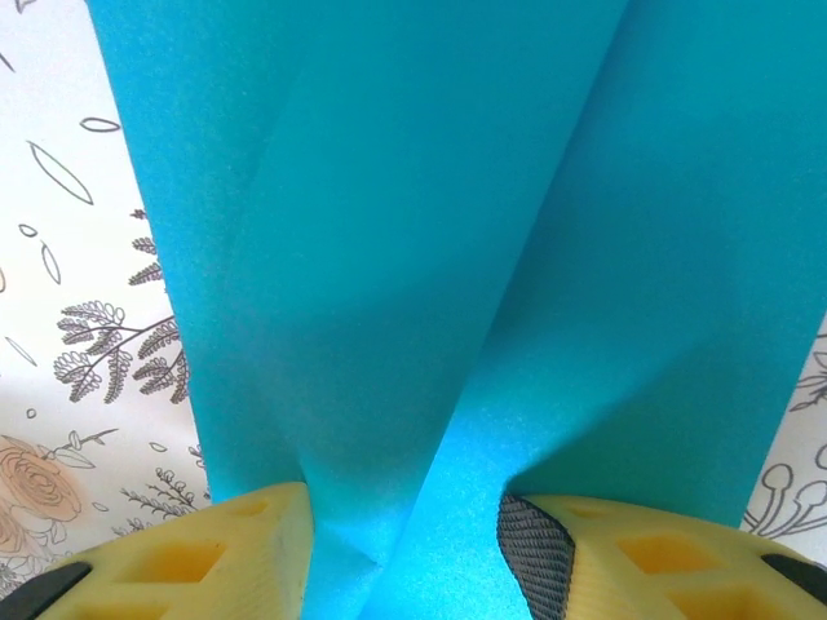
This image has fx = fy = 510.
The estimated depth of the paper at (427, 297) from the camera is 71 mm.
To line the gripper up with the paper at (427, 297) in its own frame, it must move 43 mm up.
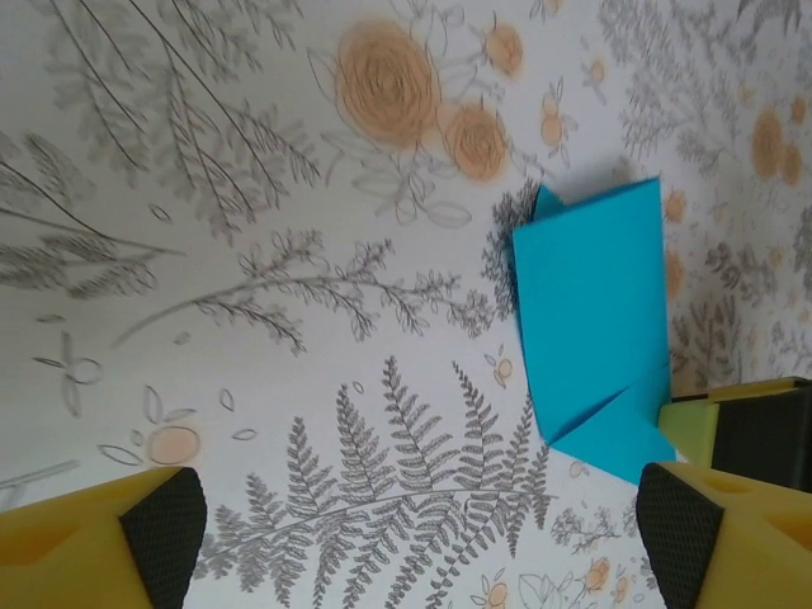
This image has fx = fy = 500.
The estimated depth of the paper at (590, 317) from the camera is 227 mm.
